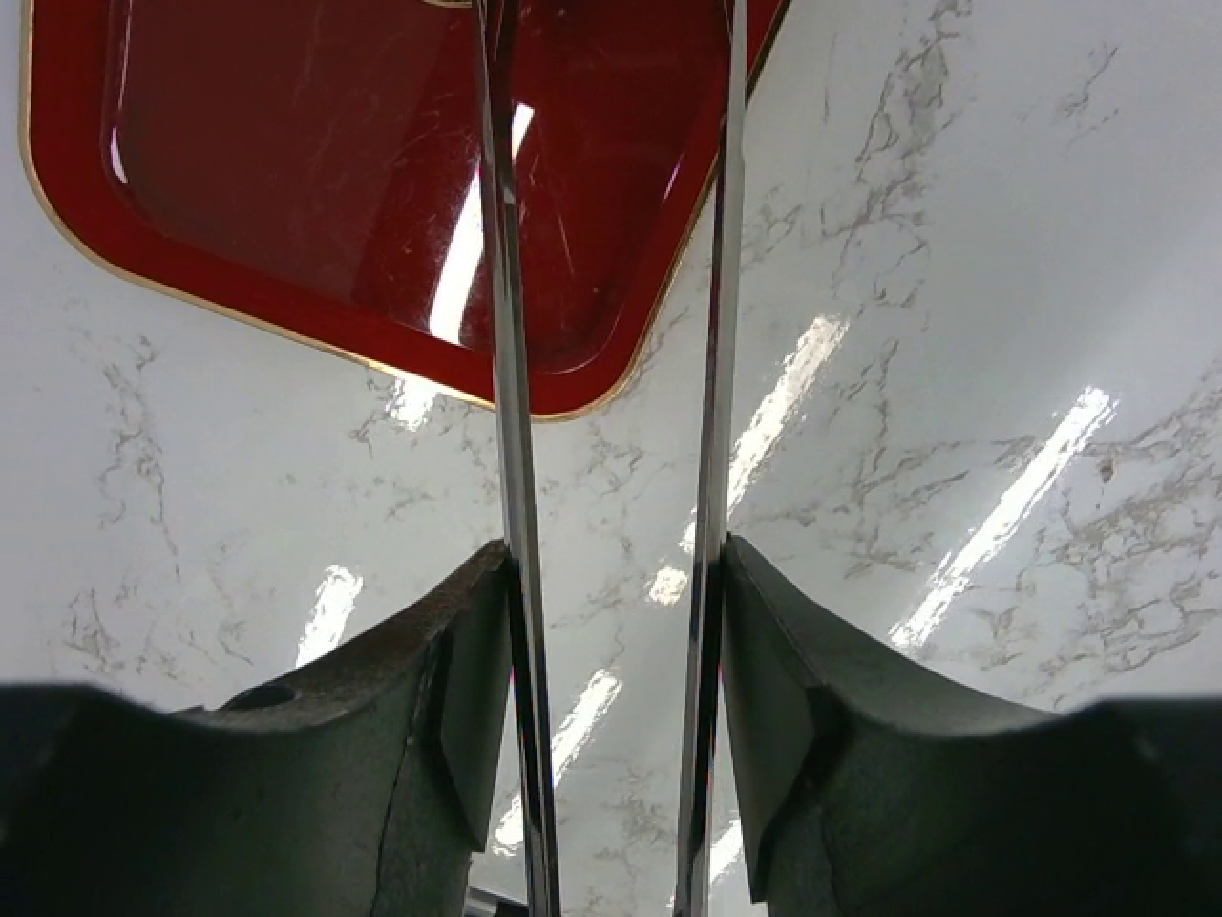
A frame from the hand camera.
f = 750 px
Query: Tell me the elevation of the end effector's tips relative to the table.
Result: The tips are 0.095m up.
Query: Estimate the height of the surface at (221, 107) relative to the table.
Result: Its height is 0.000m.
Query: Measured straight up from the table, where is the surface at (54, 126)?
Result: It's 0.015m up.
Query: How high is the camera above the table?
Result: The camera is at 0.222m.
